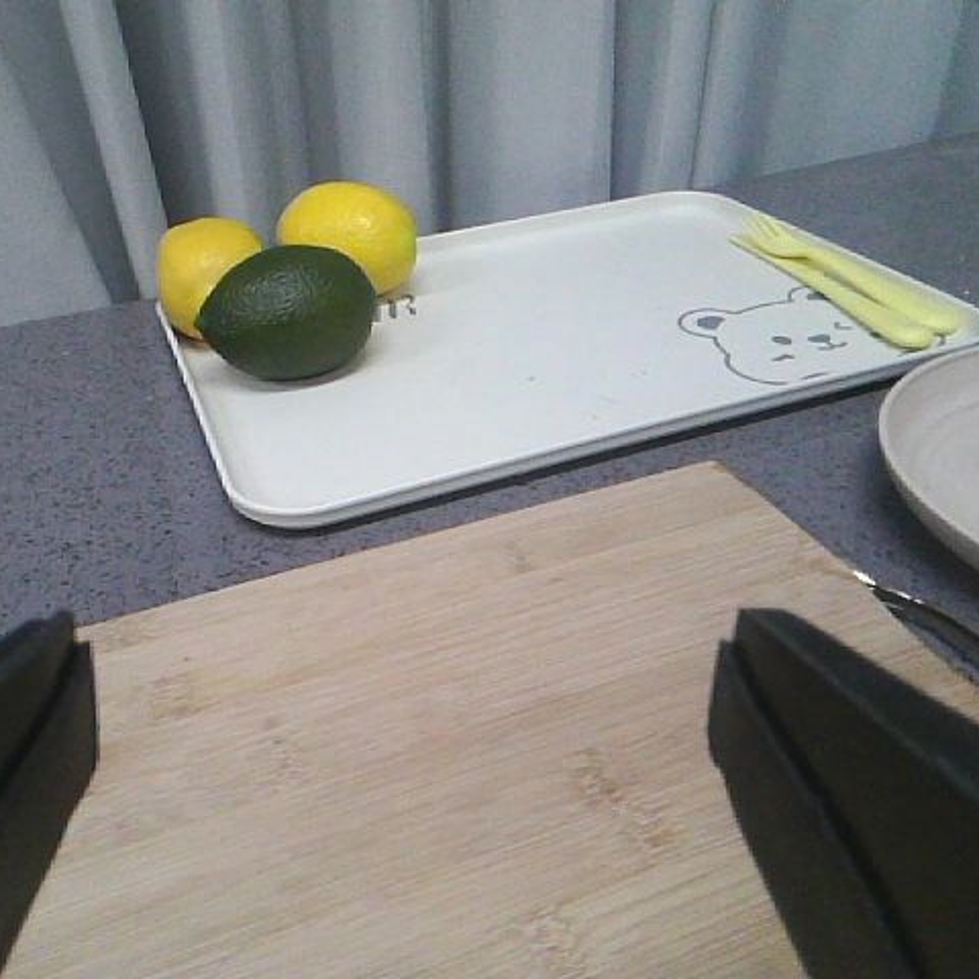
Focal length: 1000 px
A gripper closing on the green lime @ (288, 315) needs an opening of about 8.1cm.
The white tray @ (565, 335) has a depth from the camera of 52.5cm.
